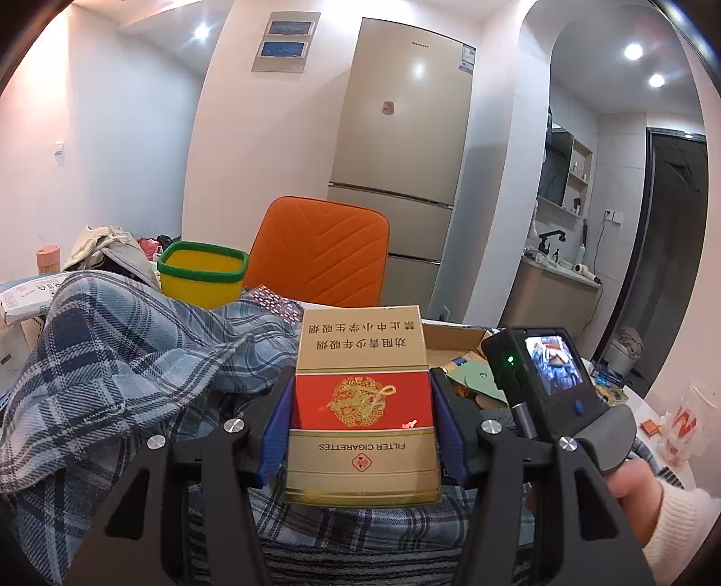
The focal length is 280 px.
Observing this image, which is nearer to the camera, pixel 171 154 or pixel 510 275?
pixel 510 275

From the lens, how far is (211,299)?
0.340 meters

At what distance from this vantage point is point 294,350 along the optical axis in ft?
1.101

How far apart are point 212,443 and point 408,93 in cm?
120.8

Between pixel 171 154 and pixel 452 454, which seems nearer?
pixel 452 454

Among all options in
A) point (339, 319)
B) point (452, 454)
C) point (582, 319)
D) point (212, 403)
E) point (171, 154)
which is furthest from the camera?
point (171, 154)

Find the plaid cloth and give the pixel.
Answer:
(117,361)

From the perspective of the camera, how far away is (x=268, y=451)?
0.232 ft

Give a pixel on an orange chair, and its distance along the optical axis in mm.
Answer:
[320, 253], 686 mm

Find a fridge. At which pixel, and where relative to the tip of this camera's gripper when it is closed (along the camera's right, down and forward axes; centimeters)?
(401, 149), offset (16.6, -62.9, 83.2)

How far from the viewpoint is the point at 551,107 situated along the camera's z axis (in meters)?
1.281

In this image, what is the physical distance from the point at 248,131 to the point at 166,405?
65.90 inches

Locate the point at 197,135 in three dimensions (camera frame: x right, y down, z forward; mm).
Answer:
(-984, -1009, 1246)

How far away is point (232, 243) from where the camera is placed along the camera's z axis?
5.105 ft

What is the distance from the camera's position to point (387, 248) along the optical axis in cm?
65.8

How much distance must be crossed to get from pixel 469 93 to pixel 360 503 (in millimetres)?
1331

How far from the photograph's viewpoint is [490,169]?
120.1 centimetres

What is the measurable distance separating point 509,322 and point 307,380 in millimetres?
1636

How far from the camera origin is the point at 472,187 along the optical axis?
138.9cm

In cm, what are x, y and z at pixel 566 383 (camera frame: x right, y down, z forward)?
(13.5, 5.4, 13.7)
